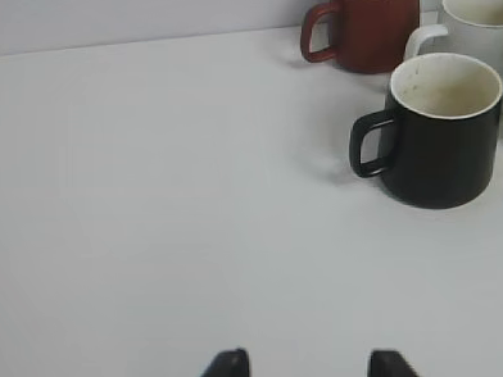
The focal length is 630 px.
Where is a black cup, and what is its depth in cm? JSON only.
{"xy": [444, 132], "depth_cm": 43.3}
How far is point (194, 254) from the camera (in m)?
0.471
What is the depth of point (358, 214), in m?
0.491
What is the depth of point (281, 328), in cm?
42.2
